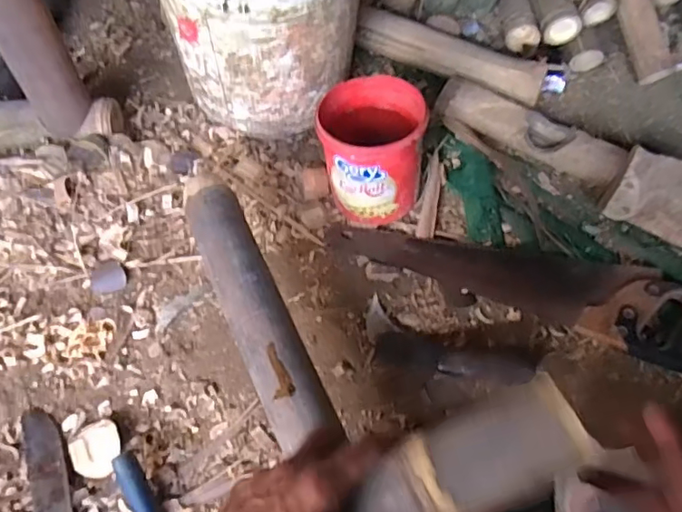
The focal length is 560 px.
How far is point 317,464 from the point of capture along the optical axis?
33.2 centimetres

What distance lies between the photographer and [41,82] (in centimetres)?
72.9

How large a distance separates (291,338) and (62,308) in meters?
0.35

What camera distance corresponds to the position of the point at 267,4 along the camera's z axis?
2.082 feet

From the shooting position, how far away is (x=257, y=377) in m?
0.60

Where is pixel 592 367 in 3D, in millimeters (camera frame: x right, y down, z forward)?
(312, 138, 696)

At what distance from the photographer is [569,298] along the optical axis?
0.75 metres

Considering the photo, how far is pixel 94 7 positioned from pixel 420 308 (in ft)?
2.72

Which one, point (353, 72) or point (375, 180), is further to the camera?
point (353, 72)

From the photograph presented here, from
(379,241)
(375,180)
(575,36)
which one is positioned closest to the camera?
(375,180)

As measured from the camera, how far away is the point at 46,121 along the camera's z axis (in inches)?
32.37

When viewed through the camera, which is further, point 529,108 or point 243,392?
point 529,108

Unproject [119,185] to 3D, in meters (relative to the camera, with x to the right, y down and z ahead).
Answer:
(-0.317, -0.101, 0.807)

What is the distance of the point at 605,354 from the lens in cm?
71.4

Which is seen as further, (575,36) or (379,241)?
(575,36)

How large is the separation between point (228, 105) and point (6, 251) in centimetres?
36.6

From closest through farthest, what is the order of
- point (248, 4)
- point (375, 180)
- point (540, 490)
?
1. point (540, 490)
2. point (248, 4)
3. point (375, 180)

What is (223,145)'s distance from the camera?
0.86m

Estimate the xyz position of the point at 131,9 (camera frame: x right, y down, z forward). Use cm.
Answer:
(-38.8, -45.8, 104.3)

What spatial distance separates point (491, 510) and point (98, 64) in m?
0.95

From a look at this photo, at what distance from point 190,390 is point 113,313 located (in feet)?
0.52

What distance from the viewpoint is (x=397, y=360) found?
27.90 inches

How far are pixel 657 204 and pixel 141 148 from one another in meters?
0.74
